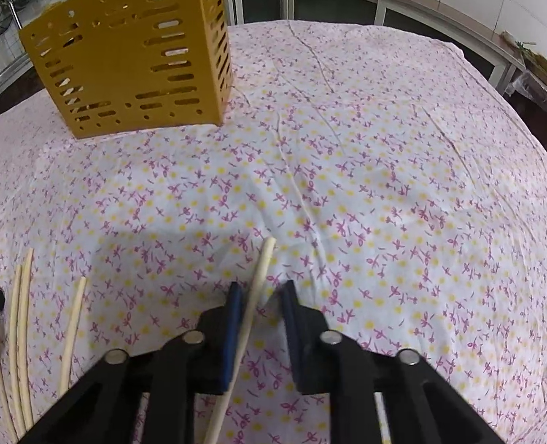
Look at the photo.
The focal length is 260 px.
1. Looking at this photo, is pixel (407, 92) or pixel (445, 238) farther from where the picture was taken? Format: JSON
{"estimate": "pixel (407, 92)"}
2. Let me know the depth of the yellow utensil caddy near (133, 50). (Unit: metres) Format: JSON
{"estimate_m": 0.124}
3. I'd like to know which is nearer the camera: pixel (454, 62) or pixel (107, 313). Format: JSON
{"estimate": "pixel (107, 313)"}
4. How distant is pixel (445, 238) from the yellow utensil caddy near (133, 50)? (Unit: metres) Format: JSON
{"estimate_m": 0.233}
